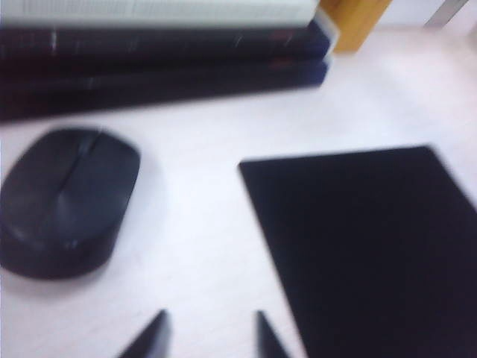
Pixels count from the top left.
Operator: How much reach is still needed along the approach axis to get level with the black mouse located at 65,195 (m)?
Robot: 0.076 m.
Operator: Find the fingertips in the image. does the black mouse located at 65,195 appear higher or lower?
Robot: Higher.
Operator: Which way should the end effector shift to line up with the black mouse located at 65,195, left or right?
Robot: Left.
